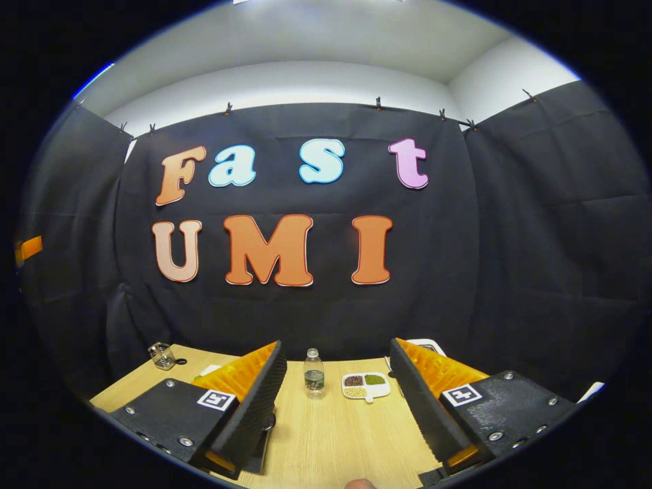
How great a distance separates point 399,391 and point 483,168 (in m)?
1.14

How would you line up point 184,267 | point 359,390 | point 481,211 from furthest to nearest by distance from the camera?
point 481,211, point 184,267, point 359,390

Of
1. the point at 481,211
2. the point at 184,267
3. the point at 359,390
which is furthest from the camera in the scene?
the point at 481,211

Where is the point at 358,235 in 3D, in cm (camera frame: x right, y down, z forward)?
(12.5, -4.0, 81.7)

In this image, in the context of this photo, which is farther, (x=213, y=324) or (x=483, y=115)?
(x=483, y=115)

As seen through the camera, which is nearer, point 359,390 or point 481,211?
point 359,390

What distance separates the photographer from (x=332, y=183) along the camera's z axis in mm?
808

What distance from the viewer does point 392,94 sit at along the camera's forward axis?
964mm

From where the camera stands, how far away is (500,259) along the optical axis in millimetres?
701

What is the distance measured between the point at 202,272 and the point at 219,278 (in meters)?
0.08

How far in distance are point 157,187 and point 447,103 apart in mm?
1834

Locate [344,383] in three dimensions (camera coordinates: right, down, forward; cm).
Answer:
(5.4, 49.0, 54.7)

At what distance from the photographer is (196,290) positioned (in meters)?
0.73

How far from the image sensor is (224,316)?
0.74 m

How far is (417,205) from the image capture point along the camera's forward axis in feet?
2.77

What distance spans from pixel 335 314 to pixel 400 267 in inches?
12.92

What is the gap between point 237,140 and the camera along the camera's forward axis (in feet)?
2.57

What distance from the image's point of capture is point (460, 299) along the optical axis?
31.78 inches

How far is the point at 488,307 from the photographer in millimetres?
711

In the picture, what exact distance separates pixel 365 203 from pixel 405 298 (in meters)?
0.46

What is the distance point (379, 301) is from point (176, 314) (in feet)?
2.85

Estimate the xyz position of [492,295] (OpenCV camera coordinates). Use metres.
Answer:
(0.713, 0.243, 0.711)
